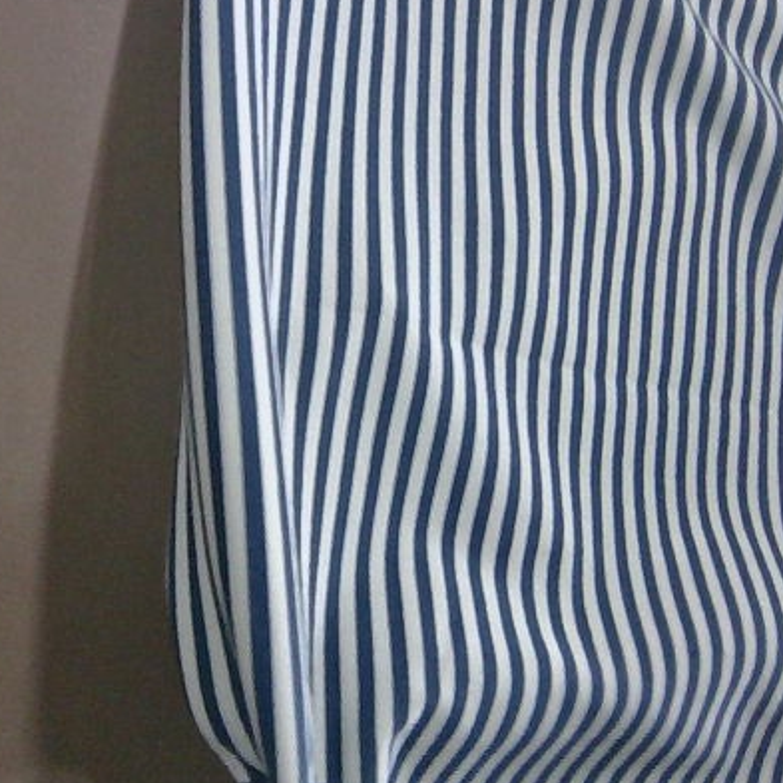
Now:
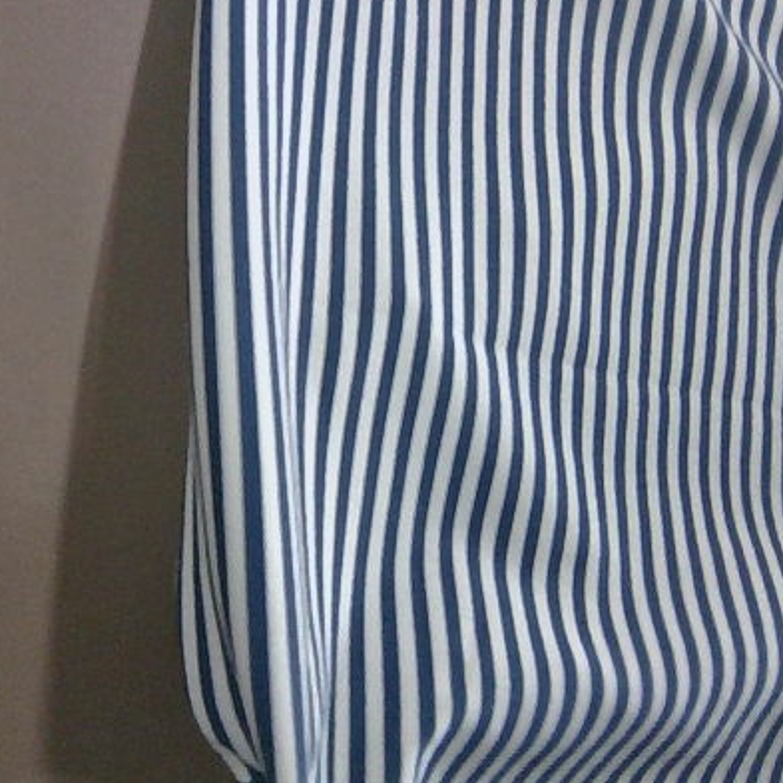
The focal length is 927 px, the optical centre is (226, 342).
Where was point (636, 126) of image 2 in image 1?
[617, 125]
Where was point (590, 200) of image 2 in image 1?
[570, 199]
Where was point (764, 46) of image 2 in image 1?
[741, 44]
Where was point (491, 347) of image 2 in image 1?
[467, 346]
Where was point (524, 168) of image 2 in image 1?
[508, 162]
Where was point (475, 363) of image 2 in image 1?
[451, 361]
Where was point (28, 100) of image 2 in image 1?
[8, 99]
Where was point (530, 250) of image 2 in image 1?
[515, 244]
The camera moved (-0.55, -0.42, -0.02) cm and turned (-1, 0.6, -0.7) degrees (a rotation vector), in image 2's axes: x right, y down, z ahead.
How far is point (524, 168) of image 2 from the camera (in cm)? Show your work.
In image 1: (508, 162)
Lens distortion: small
Without the rotation = (508, 162) rotated by (1, -0.6, 0.7) degrees = (501, 149)
Shift in x = 501 - 524 = -23 px
Pixels from centre = 501 - 226 = 275 px
Depth = (focal length * move right - pixels from centre * move ahead) / shift = (927 * (-0.55) - 275 * (-0.02)) / (-23) = (-509.85 - (-5.5)) / (-23) = -504.35 / (-23) = 21.9 cm
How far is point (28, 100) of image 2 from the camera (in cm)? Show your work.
In image 1: (8, 99)
Lens distortion: small
Without the rotation = (8, 99) rotated by (1, -0.6, 0.7) degrees = (0, 78)
Shift in x = 0 - 28 = -28 px
Pixels from centre = 0 - 226 = -226 px
Depth = (focal length * move right - pixels from centre * move ahead) / shift = (927 * (-0.55) - (-226) * (-0.02)) / (-28) = (-509.85 - 4.52) / (-28) = -514.37 / (-28) = 18.4 cm
